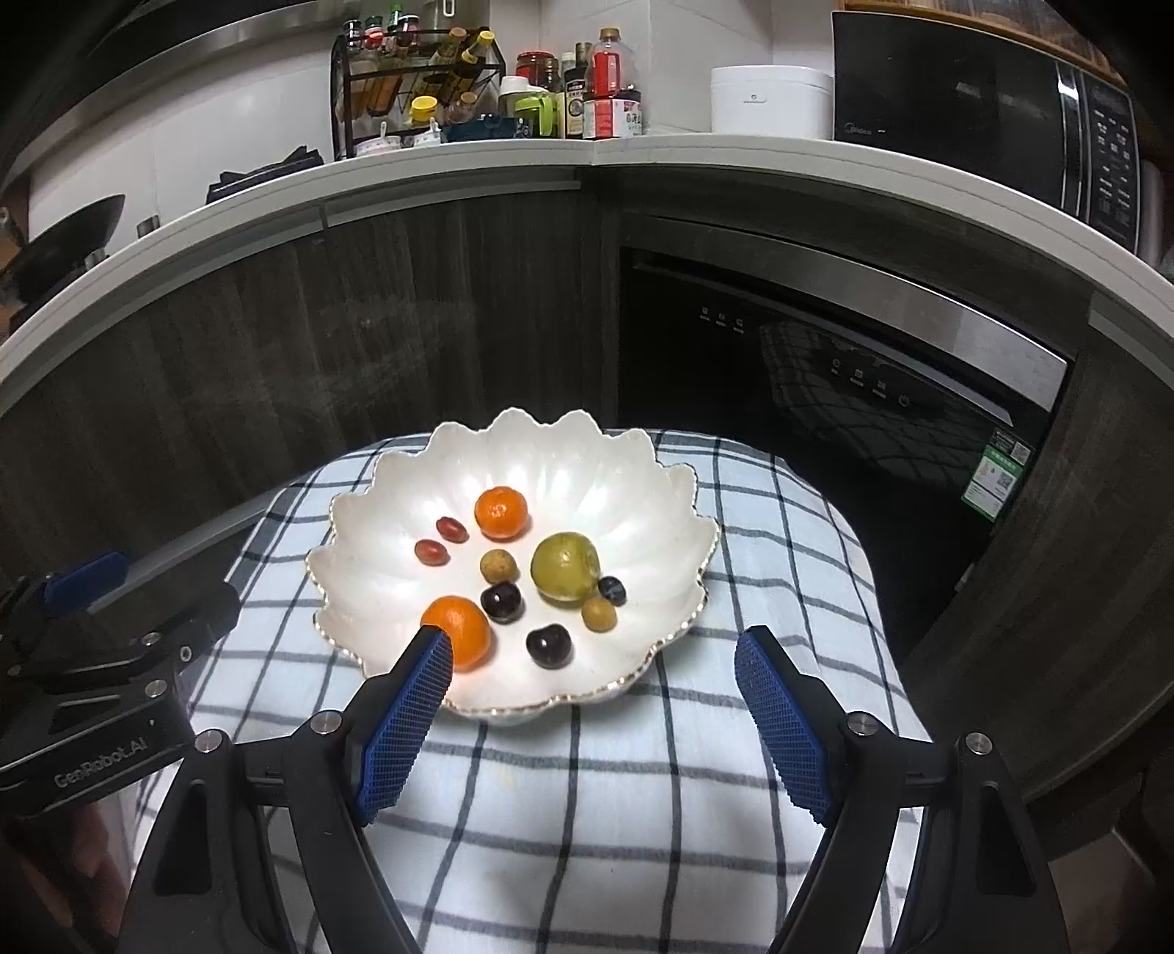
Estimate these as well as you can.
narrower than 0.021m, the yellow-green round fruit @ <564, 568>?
no

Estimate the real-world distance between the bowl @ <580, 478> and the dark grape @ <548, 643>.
The direct distance between the bowl @ <580, 478> and the dark grape @ <548, 643> works out to 0.166m.

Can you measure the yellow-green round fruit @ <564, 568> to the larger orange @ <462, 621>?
Straight-line distance, the yellow-green round fruit @ <564, 568> to the larger orange @ <462, 621>: 0.075m.

